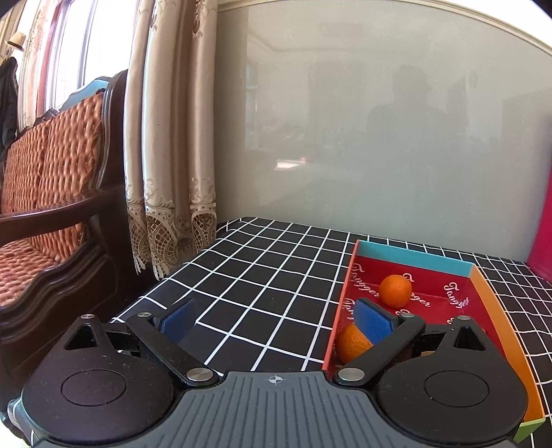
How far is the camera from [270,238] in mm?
456

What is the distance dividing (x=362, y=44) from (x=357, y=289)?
47.8 centimetres

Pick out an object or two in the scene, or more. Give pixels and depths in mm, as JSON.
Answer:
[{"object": "glossy wall panel", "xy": [380, 121], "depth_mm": 449}, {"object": "cushioned wooden chair", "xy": [59, 193], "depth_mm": 581}]

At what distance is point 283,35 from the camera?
0.443 meters

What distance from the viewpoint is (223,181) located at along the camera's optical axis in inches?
24.20

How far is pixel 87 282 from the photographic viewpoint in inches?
19.88

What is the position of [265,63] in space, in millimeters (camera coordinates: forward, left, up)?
(482, 24, 390)

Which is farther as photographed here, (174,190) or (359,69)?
(174,190)

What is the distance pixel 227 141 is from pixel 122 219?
0.331m

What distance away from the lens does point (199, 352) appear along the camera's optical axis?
20.8 centimetres

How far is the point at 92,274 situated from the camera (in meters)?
0.525

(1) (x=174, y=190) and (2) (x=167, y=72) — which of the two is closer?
(2) (x=167, y=72)

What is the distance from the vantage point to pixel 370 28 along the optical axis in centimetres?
37.7

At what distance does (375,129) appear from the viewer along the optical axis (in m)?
0.459

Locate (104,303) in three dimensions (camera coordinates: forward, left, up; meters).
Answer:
(0.552, 0.450, -0.172)

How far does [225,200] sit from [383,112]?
422mm

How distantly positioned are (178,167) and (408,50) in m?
0.559

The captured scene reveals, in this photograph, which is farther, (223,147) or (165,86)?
(223,147)
